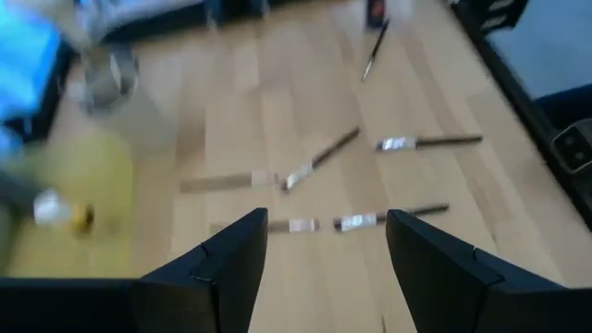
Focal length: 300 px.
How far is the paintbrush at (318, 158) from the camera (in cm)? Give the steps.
Physical size ≈ 13.7 cm
Edges: (281, 189), (358, 126)
Size in the image = √((358 − 281)² + (189 − 126)²) = 99 px
Distance from the camera = focal length × physical size ÷ size in the image = 300 × 13.7 ÷ 99 = 41.5 cm
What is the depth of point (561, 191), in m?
0.333
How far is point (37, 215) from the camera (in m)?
0.317
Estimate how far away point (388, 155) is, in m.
0.389
